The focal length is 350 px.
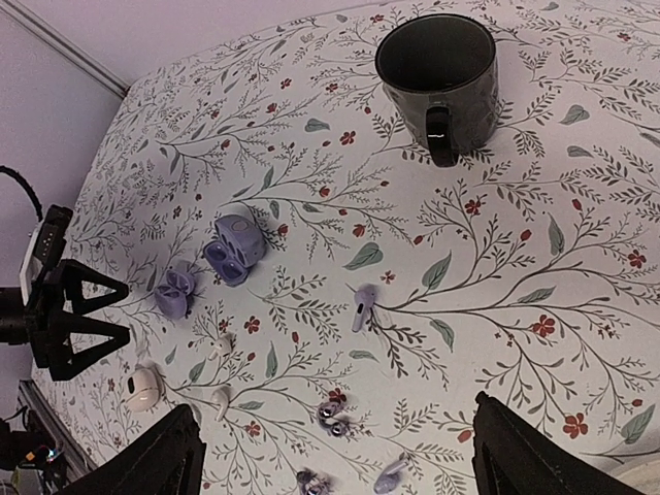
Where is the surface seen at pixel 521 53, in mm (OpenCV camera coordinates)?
(190, -193, 281)

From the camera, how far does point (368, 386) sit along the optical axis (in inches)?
9.85

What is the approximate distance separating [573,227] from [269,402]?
28.4cm

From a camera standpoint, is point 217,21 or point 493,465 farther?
point 217,21

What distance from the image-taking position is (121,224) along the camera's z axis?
1.567ft

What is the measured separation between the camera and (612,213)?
20.7 cm

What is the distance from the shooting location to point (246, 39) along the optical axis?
0.497 m

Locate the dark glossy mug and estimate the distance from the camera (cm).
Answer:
(438,66), 26.2 cm

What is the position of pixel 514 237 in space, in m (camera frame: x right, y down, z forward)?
(0.136, -0.006, 0.239)

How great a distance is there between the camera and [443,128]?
20.6 centimetres

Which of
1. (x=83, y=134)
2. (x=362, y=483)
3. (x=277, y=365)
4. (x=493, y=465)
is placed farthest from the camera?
(x=83, y=134)

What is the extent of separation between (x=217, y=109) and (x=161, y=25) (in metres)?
0.256

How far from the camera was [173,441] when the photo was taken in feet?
0.254

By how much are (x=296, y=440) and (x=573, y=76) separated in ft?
1.344

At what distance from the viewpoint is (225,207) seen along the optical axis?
1.239 ft

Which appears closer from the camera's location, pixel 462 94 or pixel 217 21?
pixel 462 94

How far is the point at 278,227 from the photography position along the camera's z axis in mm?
335

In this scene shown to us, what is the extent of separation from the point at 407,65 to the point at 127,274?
426mm
